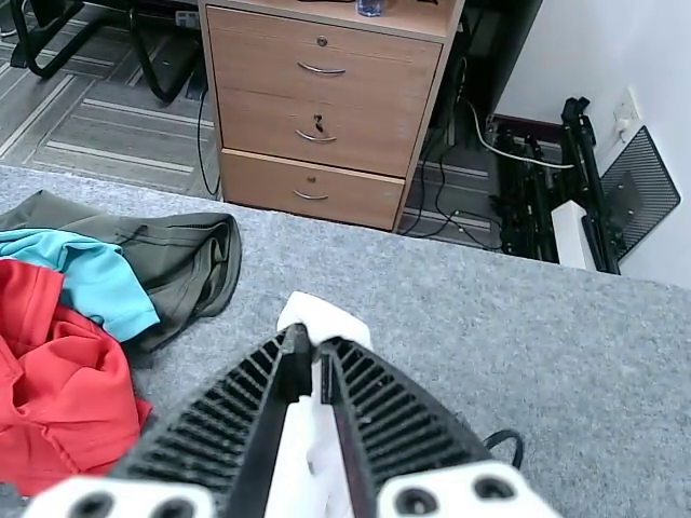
Input: what is distance between the red shirt seen at x=54, y=378 and the cyan shirt seen at x=92, y=275
A: 36 cm B: 18 cm C: 9 cm D: 4 cm
Output: C
Input: Of the olive shirt seen at x=173, y=254 and the red shirt seen at x=54, y=378, which one is farther from the camera?
A: the olive shirt B: the red shirt
Output: A
Input: Please tell me the depth of the cyan shirt seen at x=92, y=275 as seen from the camera.
A: 106 cm B: 64 cm C: 38 cm
Output: C
Input: camera to point x=445, y=378 distance pls
A: 91 cm B: 42 cm
Output: B
Input: Which is closest to the camera between point x=653, y=462 and point x=194, y=191?
A: point x=194, y=191 B: point x=653, y=462
Output: B
Input: Given 100 cm, is point x=357, y=297 nearer the camera than that?
A: Yes B: No
Output: A
